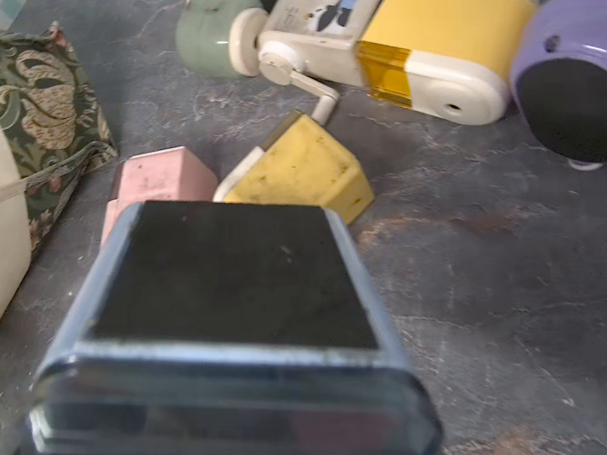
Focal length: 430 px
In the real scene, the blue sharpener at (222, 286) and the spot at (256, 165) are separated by 200 millimetres, point to point.
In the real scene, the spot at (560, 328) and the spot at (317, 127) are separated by 153 millimetres, point to point.
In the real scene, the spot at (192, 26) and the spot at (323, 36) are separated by 111 millimetres, point to point.
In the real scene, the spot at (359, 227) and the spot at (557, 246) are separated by 100 millimetres, point to point.
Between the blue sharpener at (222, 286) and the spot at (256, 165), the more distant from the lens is the spot at (256, 165).
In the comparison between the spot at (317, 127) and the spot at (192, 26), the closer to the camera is the spot at (317, 127).
